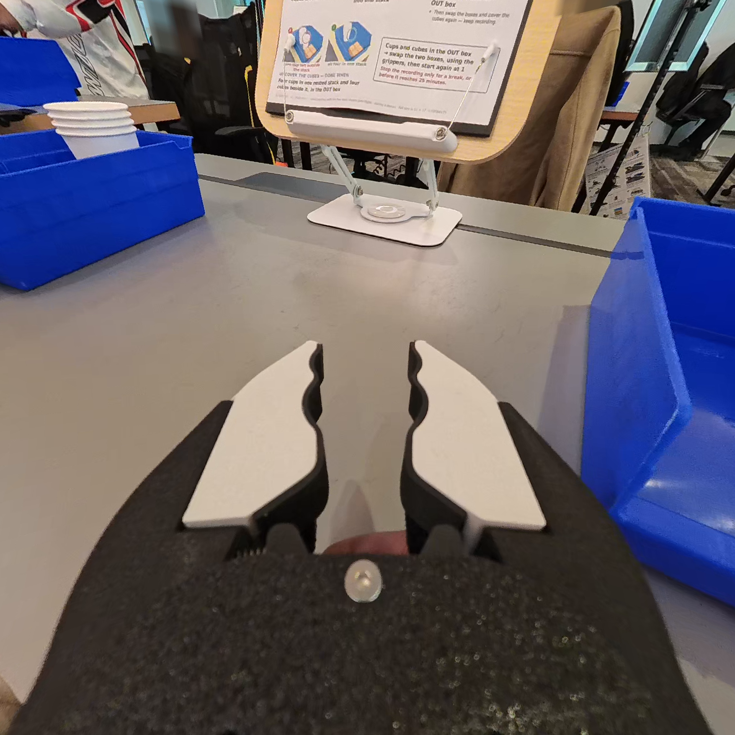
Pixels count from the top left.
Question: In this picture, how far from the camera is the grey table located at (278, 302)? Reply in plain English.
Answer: I'd say 32.8 centimeters.

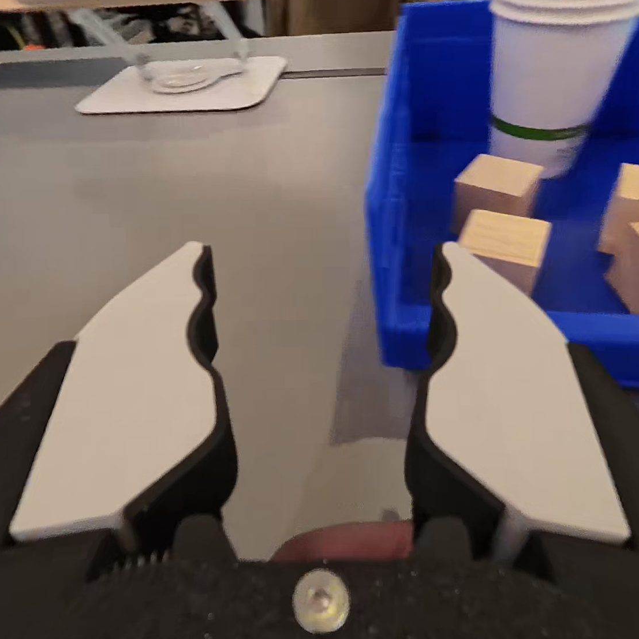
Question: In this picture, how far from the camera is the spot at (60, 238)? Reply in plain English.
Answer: I'd say 34.7 centimeters.

